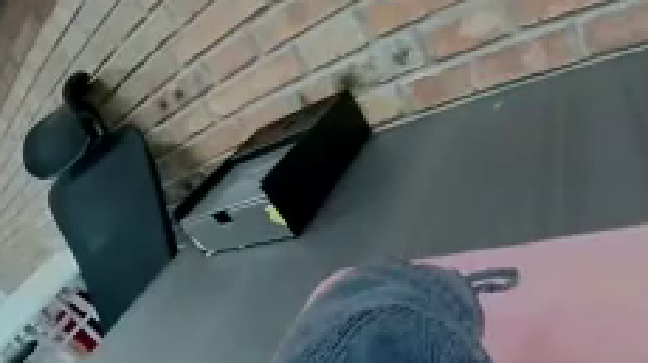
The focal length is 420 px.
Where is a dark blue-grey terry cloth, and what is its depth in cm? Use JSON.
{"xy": [384, 361], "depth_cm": 9.7}
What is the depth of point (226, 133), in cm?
80.7
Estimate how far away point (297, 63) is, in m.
0.637
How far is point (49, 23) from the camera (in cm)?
82.5
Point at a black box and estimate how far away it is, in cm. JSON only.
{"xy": [277, 181], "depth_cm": 48.5}
